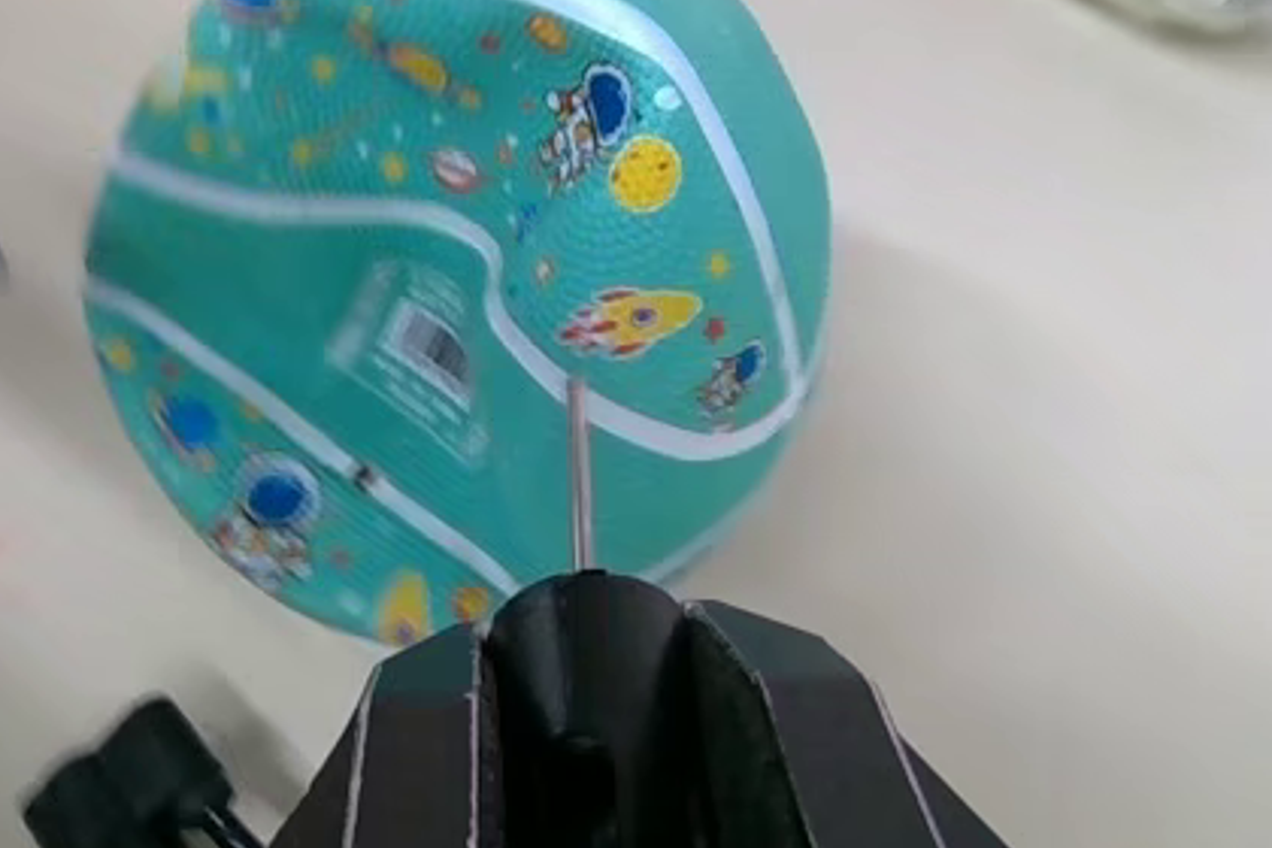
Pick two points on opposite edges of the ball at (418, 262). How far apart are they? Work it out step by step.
Actual span ≈ 18.1 cm
Edges: (91, 344), (823, 161)
Span in the image = √((823 − 91)² + (344 − 161)²) = 755 px
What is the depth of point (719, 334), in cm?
25.4
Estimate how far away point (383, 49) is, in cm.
24.9
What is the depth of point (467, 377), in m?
0.262
